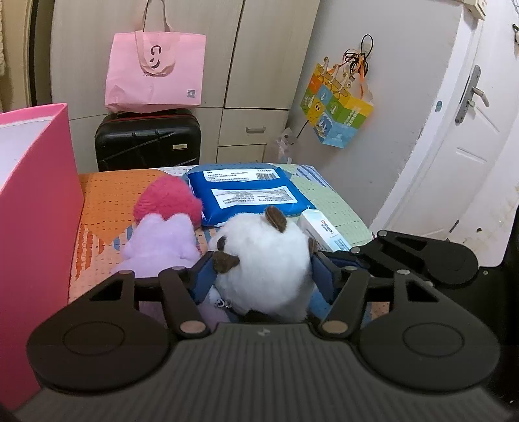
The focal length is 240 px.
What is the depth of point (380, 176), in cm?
72.2
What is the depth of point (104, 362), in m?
0.039
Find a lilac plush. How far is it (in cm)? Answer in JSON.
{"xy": [159, 245], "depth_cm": 15.3}
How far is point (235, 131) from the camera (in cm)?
107.0
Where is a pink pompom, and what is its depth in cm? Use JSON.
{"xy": [168, 197], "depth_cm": 20.0}
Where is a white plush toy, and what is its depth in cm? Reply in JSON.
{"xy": [262, 255], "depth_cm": 13.9}
